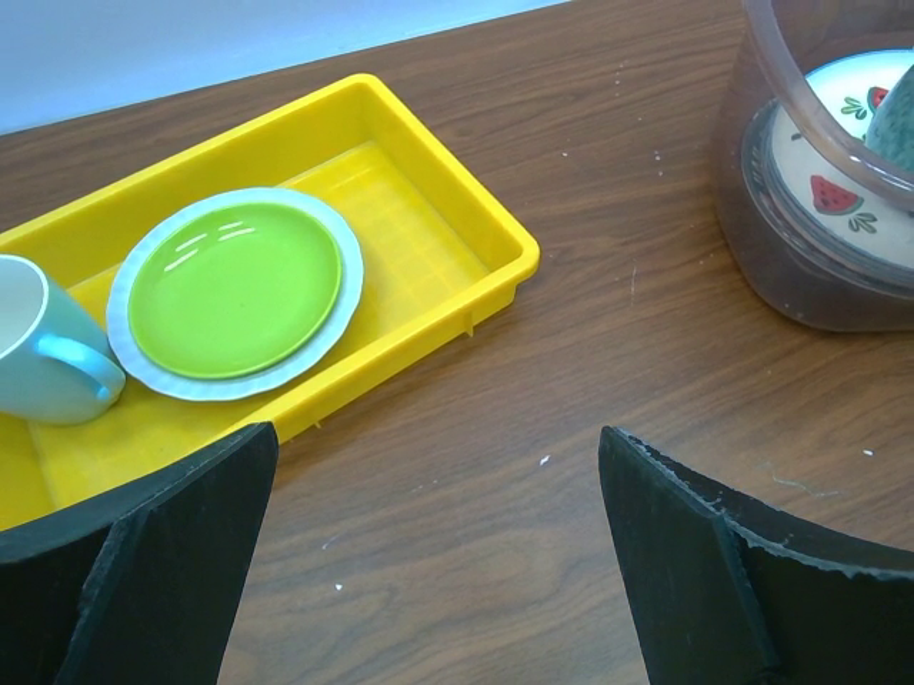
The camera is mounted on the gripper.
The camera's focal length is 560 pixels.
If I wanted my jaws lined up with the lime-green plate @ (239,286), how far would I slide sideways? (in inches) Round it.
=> Around 6 inches to the left.
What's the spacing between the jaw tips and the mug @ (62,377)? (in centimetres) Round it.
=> It measures 30 centimetres.
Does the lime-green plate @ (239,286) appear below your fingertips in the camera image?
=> No.
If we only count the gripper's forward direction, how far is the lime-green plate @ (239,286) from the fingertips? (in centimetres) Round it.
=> 22 centimetres more.
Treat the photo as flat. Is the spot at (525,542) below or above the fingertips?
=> In the photo, the spot at (525,542) is below the fingertips.
